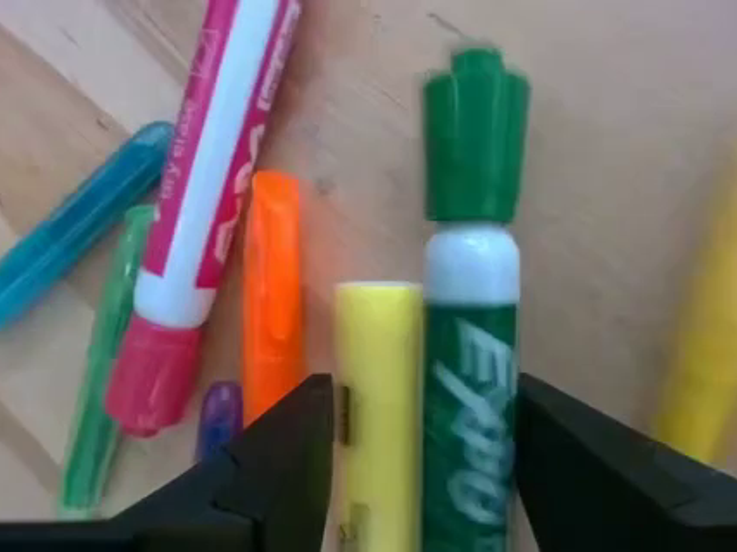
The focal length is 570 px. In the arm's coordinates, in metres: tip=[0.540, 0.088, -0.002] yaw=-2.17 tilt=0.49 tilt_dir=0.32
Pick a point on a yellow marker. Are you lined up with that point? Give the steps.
Yellow marker: at (377, 442)
Going straight down, the gripper lands at: (433, 403)
Gap right in the image: about -0.005 m
Gap up in the image: about -0.003 m
Image right, in the arm's axes = (cos(yaw), sin(yaw)) = (cos(-2.17), sin(-2.17)) = (-0.564, -0.826)
Image up, in the arm's axes = (-sin(yaw), cos(yaw)) = (0.826, -0.564)
Move = gap right * image right + gap up * image up = -0.005 * (-0.564, -0.826) + (-0.003) * (0.826, -0.564) = (0.000, 0.006) m
Goal = tip + move = (0.540, 0.088) + (0.000, 0.006) = (0.540, 0.094) m
Distance to move = sqrt(0.000^2 + 0.006^2) = 0.006 m
Lined up (within 0.02 m)? 0.006 < 0.02, so yes
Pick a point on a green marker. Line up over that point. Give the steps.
Green marker: at (470, 328)
Going straight down, the gripper lands at: (433, 403)
Gap right in the image: about 0.012 m
Gap up in the image: about 0.016 m
Image right, in the arm's axes = (cos(yaw), sin(yaw)) = (cos(-2.17), sin(-2.17)) = (-0.564, -0.826)
Image up, in the arm's axes = (-sin(yaw), cos(yaw)) = (0.826, -0.564)
Move = gap right * image right + gap up * image up = 0.012 * (-0.564, -0.826) + 0.016 * (0.826, -0.564) = (0.006, -0.019) m
Goal = tip + move = (0.540, 0.088) + (0.006, -0.019) = (0.546, 0.069) m
Distance to move = sqrt(0.006^2 + (-0.019)^2) = 0.01992 m
Already lined up (within 0.02 m)? 0.01992 < 0.02, so yes
